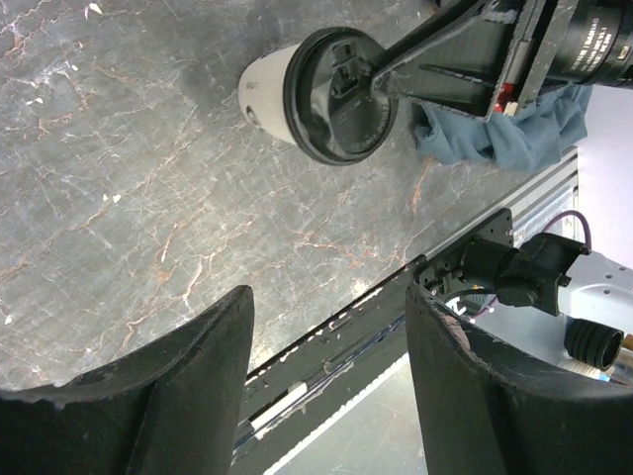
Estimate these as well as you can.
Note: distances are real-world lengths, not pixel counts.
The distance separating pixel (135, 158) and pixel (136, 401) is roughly 29.8 centimetres.
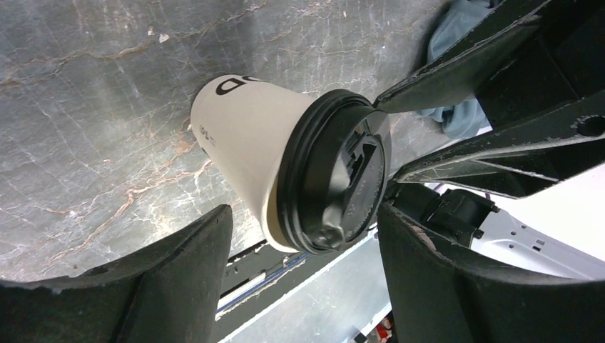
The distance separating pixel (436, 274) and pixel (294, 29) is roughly 22.1 centimetres.
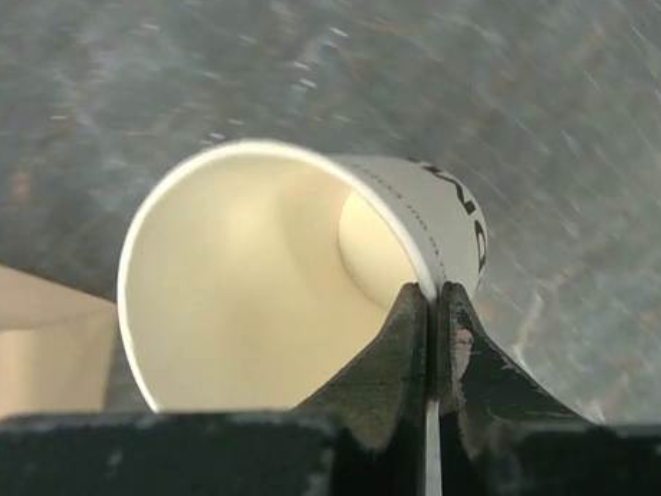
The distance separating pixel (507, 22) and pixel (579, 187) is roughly 9.0 centimetres.
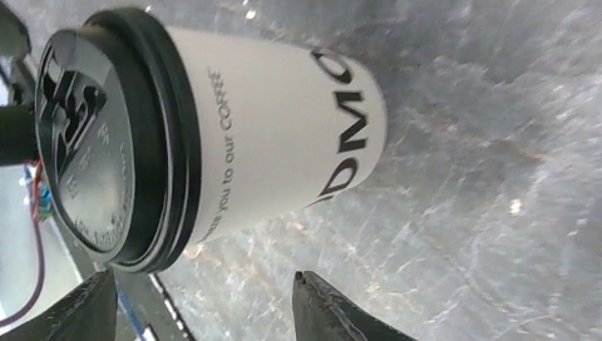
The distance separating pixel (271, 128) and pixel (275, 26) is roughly 11.2 centimetres.
